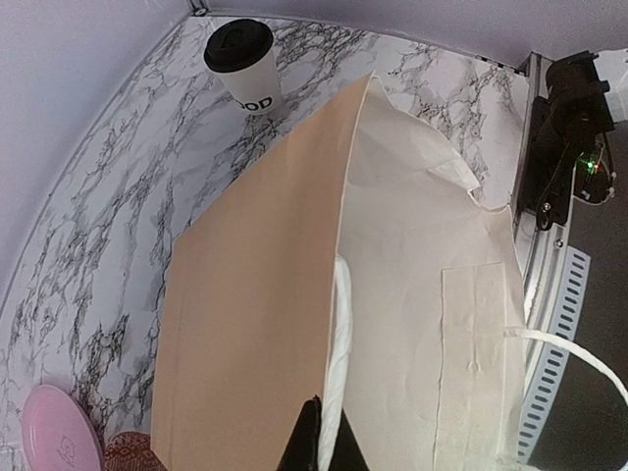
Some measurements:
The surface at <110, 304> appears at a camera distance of 39 cm.
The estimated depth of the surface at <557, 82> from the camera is 25 cm.
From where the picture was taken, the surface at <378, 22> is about 51 cm away.
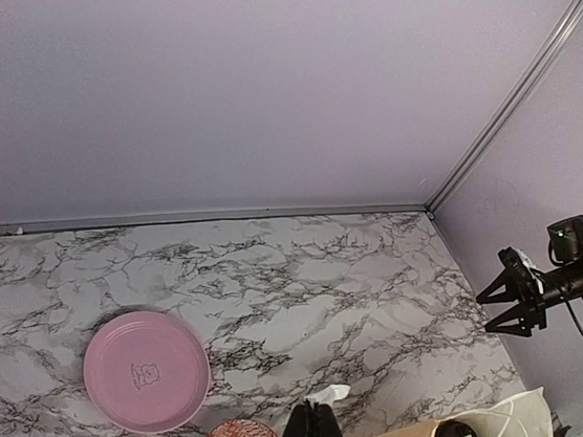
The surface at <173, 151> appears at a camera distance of 62 cm.
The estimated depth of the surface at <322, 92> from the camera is 62 cm.
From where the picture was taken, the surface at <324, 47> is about 55 cm away.
